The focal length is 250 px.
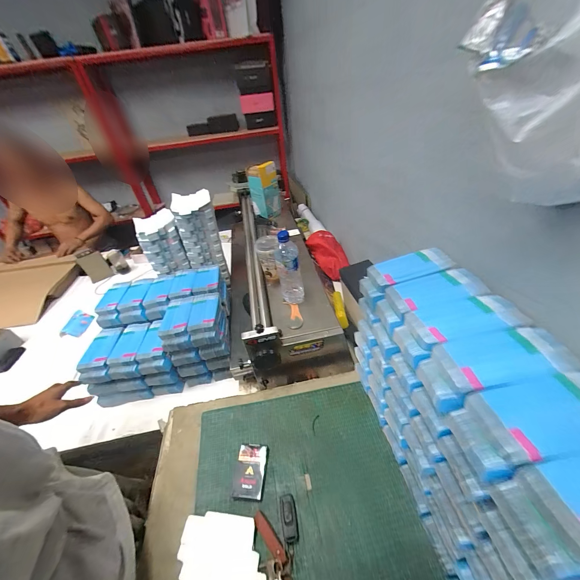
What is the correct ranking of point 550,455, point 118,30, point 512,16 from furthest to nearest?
1. point 118,30
2. point 550,455
3. point 512,16

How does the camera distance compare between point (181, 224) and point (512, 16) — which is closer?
point (512, 16)

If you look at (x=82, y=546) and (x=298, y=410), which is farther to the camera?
(x=298, y=410)

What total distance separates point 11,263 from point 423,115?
213.7 centimetres

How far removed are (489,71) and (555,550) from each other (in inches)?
16.43

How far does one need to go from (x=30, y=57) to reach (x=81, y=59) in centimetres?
32.2

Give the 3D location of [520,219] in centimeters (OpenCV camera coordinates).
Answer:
(32.2, -9.8, 34.9)

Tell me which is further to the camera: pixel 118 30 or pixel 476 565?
pixel 118 30

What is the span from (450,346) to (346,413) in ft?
1.24

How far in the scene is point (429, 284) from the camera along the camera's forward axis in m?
0.44

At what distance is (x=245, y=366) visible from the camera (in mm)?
752

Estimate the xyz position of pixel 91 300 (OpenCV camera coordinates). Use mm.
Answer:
(-985, 53, 1245)

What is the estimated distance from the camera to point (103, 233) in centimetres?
160.1

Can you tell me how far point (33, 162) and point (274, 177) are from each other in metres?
1.53

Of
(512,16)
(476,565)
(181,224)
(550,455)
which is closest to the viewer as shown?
(512,16)

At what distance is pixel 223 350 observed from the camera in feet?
2.44

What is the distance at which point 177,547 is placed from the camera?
1.561ft

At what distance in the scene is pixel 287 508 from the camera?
49.3 cm

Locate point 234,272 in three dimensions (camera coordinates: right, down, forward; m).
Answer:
(-0.320, -0.098, 1.441)

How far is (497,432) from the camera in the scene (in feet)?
0.87

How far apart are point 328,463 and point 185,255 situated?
0.79 m

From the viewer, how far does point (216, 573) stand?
1.428 ft

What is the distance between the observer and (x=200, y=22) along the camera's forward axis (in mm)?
1587
